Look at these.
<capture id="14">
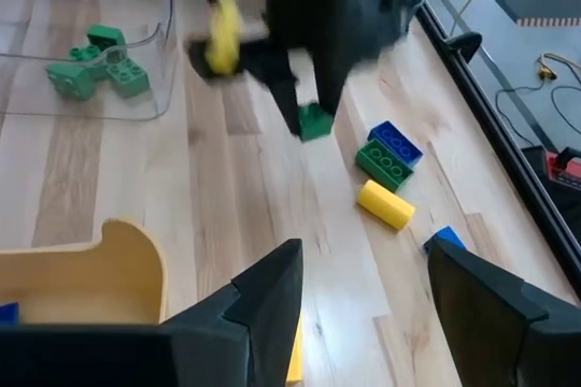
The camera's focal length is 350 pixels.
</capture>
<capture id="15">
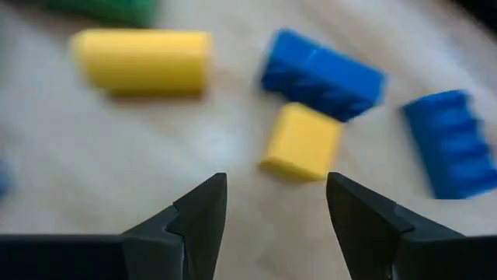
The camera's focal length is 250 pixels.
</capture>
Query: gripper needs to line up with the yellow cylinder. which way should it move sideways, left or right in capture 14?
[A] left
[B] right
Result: [B] right
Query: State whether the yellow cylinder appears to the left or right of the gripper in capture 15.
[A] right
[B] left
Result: [B] left
